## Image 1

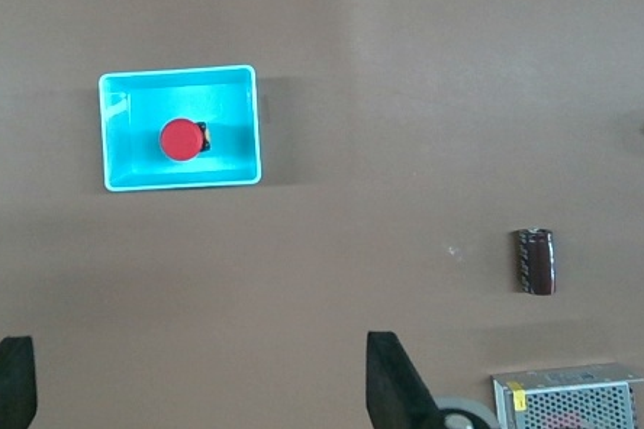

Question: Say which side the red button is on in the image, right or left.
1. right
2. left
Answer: 2

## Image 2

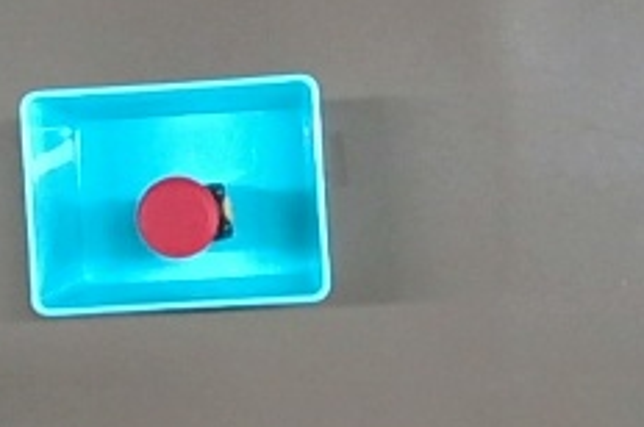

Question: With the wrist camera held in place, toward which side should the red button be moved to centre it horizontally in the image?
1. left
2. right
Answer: 2

